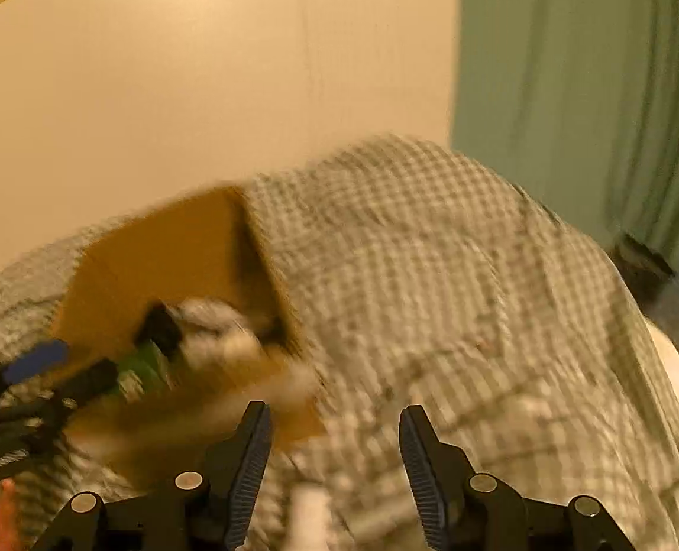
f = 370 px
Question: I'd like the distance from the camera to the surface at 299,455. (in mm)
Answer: 309 mm

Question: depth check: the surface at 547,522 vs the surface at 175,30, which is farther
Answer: The surface at 175,30

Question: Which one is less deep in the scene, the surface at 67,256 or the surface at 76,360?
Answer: The surface at 76,360

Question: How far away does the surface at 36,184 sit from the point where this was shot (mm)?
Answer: 460 mm

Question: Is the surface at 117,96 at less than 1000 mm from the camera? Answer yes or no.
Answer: Yes

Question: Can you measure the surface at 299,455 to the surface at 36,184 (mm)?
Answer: 615 mm

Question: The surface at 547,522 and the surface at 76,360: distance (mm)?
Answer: 362 mm

